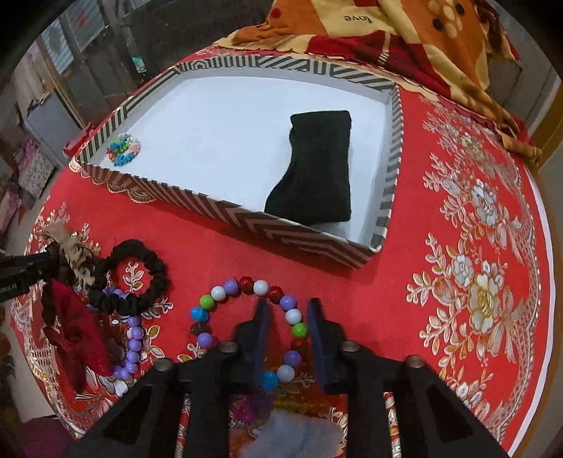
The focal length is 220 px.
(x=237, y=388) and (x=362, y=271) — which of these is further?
(x=362, y=271)

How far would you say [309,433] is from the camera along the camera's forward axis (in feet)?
0.254

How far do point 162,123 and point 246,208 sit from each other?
21.3 cm

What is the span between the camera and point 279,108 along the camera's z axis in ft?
0.650

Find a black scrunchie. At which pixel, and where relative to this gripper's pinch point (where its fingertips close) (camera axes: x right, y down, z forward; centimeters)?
(130, 278), offset (-12.0, -1.4, 0.9)

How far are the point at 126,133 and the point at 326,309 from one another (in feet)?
1.070

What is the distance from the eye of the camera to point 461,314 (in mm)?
120

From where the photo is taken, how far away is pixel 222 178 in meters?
0.164

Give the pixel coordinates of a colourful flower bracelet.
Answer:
[123,150]

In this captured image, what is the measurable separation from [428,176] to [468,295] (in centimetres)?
11.5

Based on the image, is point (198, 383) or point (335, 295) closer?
point (198, 383)

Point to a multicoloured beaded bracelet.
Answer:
(218, 292)

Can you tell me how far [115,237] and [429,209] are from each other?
27.7cm

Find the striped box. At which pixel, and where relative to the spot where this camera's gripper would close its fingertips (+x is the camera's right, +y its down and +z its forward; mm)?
(246, 215), offset (-21, -55, -12)

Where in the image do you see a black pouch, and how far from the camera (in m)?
[317, 166], 0.124 m

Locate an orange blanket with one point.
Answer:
(387, 35)

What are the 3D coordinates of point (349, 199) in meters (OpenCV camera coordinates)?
(0.036, -0.028, 0.114)

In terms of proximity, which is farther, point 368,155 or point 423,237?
point 368,155

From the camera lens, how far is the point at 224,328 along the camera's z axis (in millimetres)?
126

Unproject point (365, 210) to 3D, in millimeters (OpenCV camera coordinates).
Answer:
(60, -29, 150)

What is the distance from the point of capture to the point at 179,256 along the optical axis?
0.144 metres

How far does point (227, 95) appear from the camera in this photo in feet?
0.710

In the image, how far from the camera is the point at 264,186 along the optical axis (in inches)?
6.26
